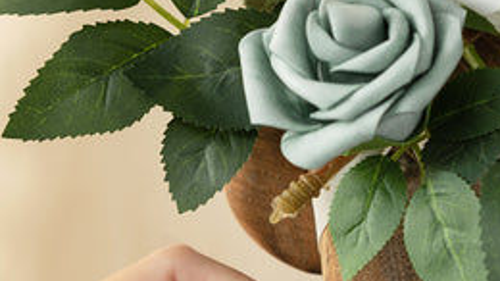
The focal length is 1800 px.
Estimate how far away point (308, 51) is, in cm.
47.8
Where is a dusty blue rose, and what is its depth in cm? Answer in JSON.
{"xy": [350, 60], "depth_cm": 46.9}
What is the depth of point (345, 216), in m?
0.483
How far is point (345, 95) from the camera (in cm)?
46.9
